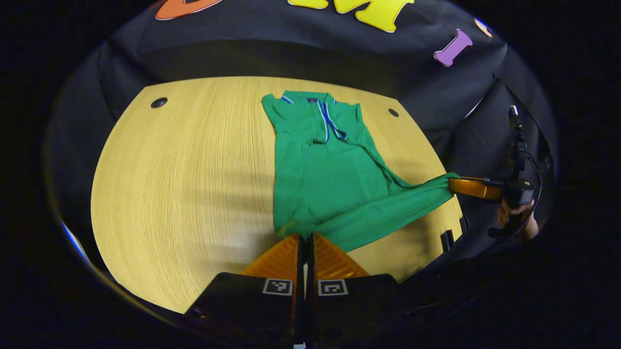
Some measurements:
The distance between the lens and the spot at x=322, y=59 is 37.8 centimeters.
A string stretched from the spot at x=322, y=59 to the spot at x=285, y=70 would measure 13.9 centimeters.
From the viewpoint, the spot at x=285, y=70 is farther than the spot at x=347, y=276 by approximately 34.2 centimeters.
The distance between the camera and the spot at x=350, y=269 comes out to 8.7 centimeters.
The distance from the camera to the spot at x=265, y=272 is 8.4 centimeters.
